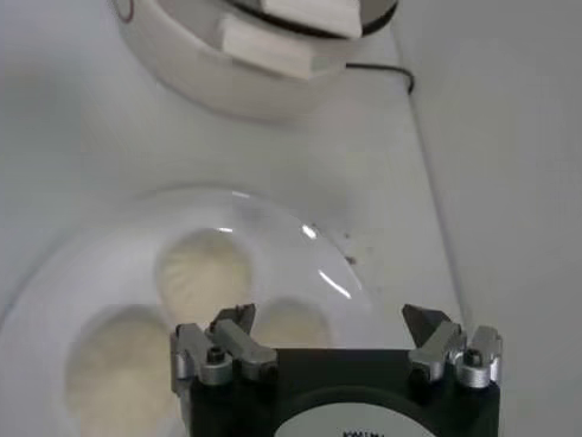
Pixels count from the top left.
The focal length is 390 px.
Input: Estimate depth: the baozi @ (x=203, y=272).
Output: It's about 0.36 m away.
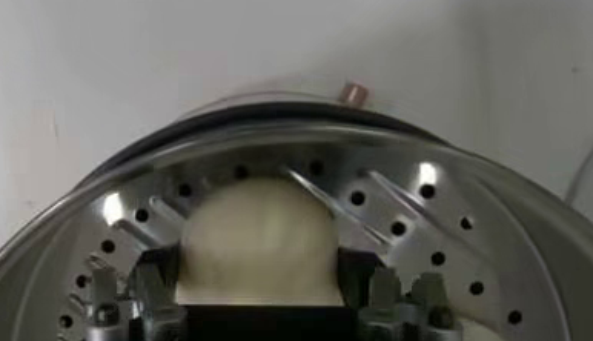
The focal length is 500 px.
Input: Estimate depth: the steamed baozi @ (x=255, y=241).
Output: It's about 0.23 m away.
